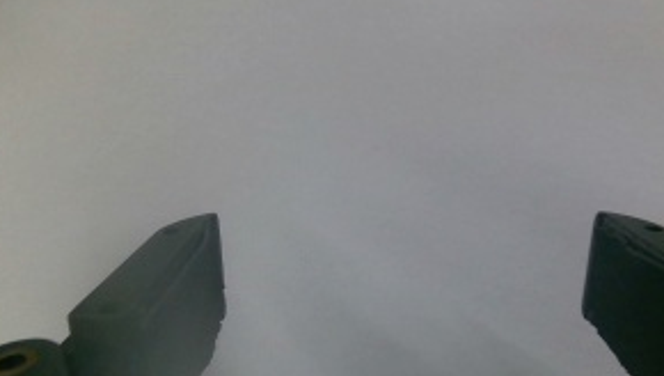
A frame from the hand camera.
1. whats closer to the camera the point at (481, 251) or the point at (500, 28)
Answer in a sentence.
The point at (481, 251) sits closer.
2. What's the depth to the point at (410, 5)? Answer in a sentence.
I'd estimate 22.8 cm.
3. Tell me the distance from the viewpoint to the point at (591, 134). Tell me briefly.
Close to 16.9 cm.
